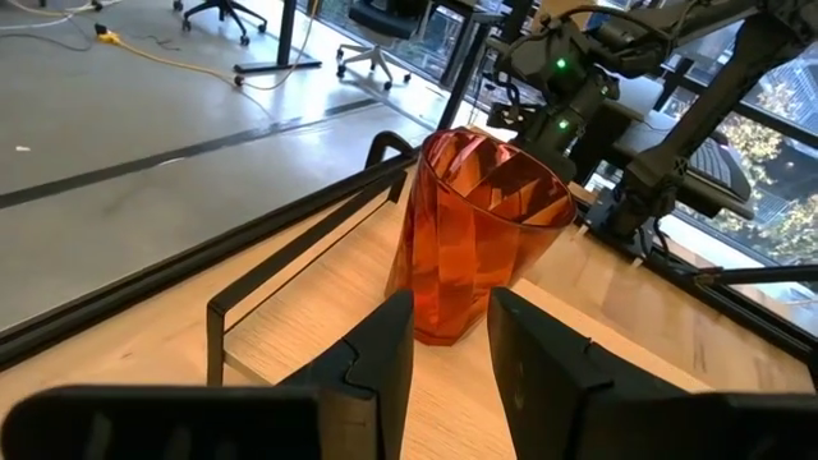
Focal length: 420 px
<question>How long is the tumbler at pixel (476, 253), measured along its longest visible side?</question>
<answer>about 12.0 cm</answer>
<question>How wide does the tumbler at pixel (476, 253) measure?</question>
<answer>about 7.4 cm</answer>
<question>Estimate the camera's range to the tumbler at pixel (476, 253).</question>
<answer>about 21.0 cm</answer>
